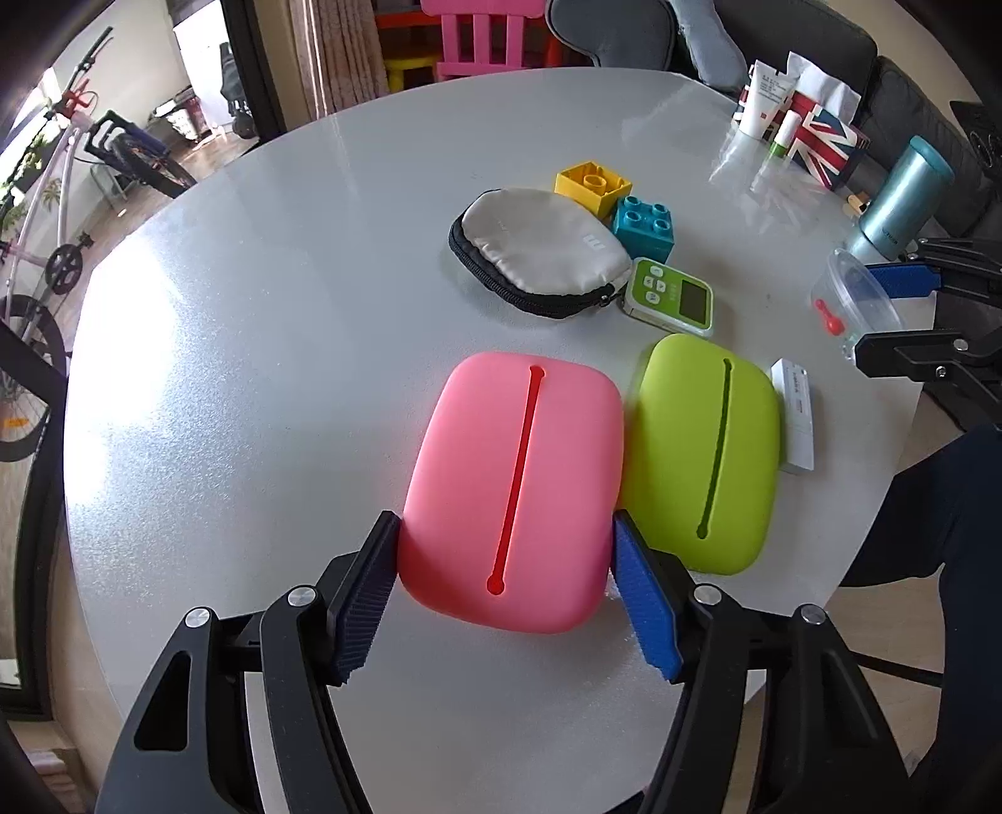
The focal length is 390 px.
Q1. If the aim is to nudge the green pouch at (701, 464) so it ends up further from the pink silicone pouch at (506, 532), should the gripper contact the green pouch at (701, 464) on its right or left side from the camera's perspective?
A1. left

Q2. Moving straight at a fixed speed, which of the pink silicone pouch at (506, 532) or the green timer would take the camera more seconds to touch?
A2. the green timer

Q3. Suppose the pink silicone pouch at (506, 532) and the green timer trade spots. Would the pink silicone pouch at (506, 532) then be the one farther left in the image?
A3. no

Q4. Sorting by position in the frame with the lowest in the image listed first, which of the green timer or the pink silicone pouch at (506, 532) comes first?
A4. the pink silicone pouch

